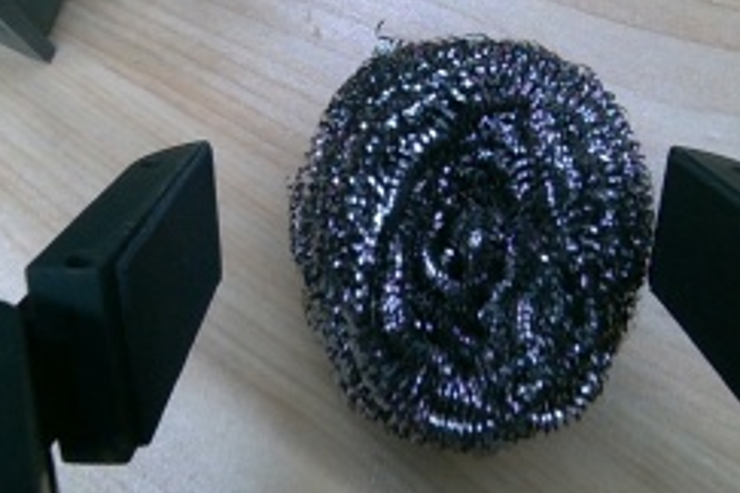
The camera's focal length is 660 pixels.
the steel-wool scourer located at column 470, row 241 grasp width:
48 mm.
